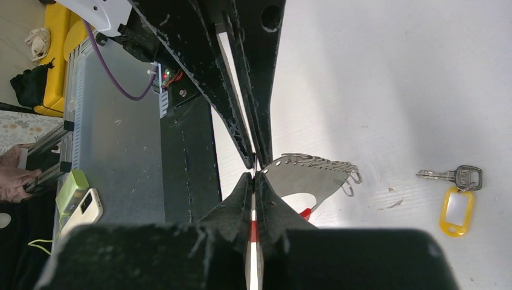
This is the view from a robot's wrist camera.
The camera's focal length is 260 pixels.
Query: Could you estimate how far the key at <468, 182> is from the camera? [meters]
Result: approximately 0.248 m
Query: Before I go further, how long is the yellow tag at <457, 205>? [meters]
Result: approximately 0.043 m
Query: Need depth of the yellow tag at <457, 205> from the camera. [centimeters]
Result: approximately 25.0 cm
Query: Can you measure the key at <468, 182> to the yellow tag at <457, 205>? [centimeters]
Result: approximately 2.4 cm
